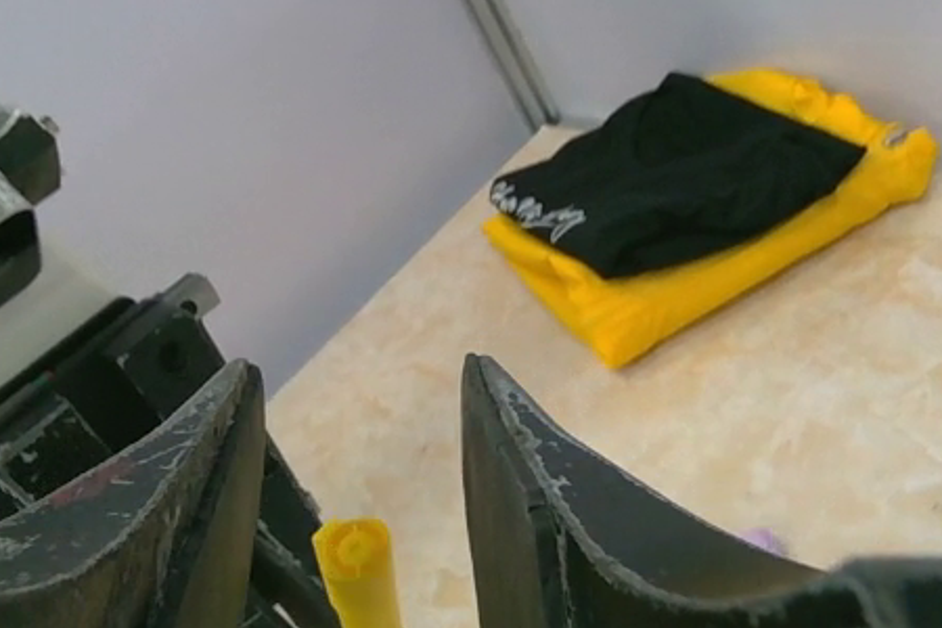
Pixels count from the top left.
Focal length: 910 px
How far are the pincers' tips from the yellow cap seen at column 352, row 545, in mm? Return JSON.
Answer: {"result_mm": 28}
